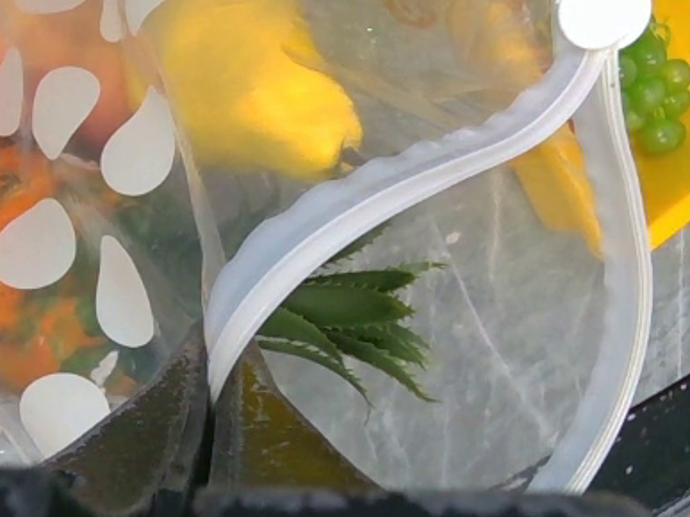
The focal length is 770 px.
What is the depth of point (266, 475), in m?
0.08
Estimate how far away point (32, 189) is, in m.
0.22
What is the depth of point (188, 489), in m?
0.07
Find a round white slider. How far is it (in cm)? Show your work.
Position in the image: (603, 8)
Edges: (560, 3), (650, 14)
Size in pixels = √((650 − 560)² + (14 − 3)²) = 91 px
Actual size ≈ 1.8 cm
Depth = focal length × actual size / size in pixels = 770 × 1.8 / 91 = 15.2 cm
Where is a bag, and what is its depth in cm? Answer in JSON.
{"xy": [501, 332], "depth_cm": 40.9}
